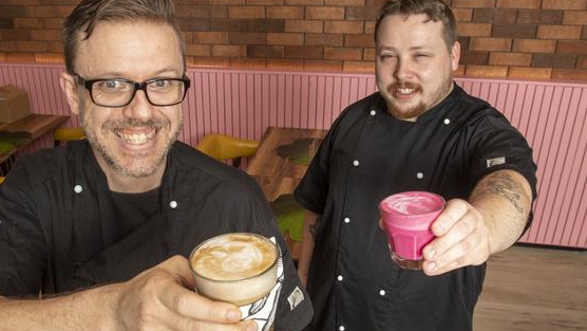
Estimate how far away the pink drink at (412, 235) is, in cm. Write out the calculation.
Endpoints: (412, 191), (412, 269)
Actual size ~ 17.5 cm
Size in the image = 269 - 191 = 78 px
Focal length ~ 530 px
Depth = focal length * actual size / size in the image = 530 * 17.5 / 78 = 118.9 cm
